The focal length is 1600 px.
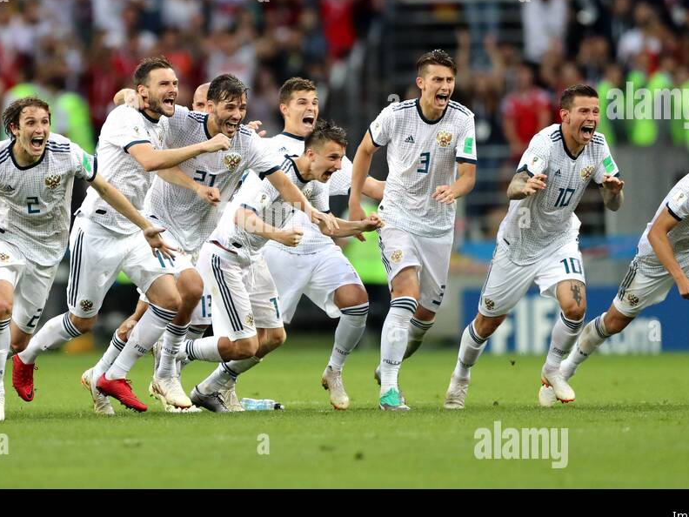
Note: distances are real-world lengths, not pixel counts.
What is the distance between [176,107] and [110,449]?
11.7ft

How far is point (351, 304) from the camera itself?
12.6 meters

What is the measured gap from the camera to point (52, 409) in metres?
12.6

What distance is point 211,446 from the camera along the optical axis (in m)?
9.45

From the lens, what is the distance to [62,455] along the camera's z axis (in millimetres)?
9063

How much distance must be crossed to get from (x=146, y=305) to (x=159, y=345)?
39 cm

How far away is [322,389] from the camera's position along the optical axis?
14.9 m

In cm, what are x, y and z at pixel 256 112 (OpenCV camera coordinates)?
(-129, -214, 2348)

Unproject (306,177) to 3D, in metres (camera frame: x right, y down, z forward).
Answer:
(-0.29, -0.62, 12.22)

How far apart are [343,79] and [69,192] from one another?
13.2m

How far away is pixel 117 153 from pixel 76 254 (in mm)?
820

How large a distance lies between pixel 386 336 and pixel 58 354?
10.0 meters

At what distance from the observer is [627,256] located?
21.1 m

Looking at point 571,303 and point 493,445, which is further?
point 571,303

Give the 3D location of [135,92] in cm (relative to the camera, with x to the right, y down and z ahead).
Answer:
(-158, -125, 1206)

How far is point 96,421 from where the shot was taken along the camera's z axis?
1114 centimetres

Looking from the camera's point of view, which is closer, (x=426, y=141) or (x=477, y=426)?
(x=477, y=426)

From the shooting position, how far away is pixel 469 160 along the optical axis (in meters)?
12.4

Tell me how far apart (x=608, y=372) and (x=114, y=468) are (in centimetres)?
951

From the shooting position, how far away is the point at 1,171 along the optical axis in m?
11.2

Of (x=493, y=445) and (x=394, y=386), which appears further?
(x=394, y=386)
